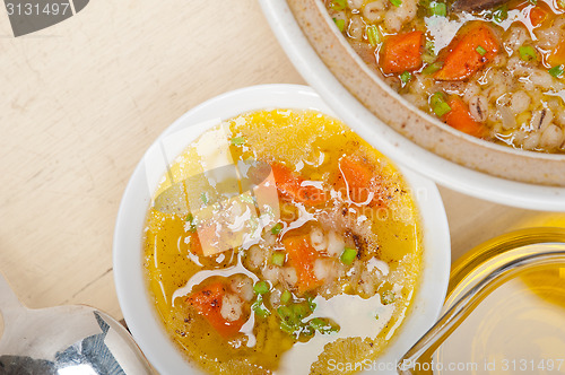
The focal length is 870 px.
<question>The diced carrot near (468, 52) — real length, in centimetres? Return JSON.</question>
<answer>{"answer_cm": 2.4}</answer>
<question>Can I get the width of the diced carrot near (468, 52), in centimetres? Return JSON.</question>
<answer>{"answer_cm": 1.3}</answer>
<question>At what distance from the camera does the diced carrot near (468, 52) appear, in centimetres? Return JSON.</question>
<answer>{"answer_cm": 28.2}</answer>
